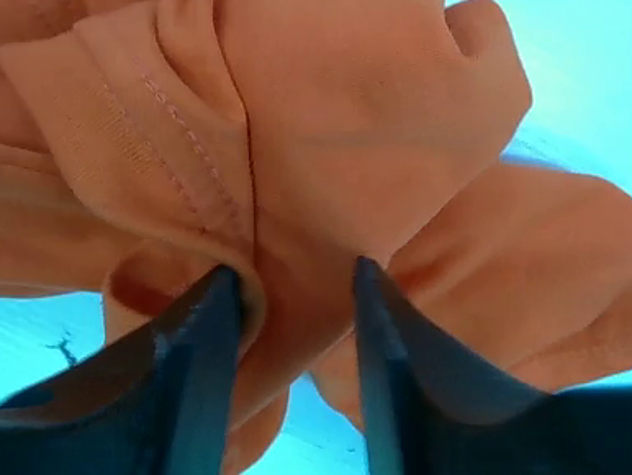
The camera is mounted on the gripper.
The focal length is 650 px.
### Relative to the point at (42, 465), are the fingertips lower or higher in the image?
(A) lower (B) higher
(B) higher

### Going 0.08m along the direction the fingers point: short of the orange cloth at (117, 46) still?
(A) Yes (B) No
(B) No

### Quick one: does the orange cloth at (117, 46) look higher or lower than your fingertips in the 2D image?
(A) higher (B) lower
(A) higher

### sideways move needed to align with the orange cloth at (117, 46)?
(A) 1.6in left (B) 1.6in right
(A) 1.6in left

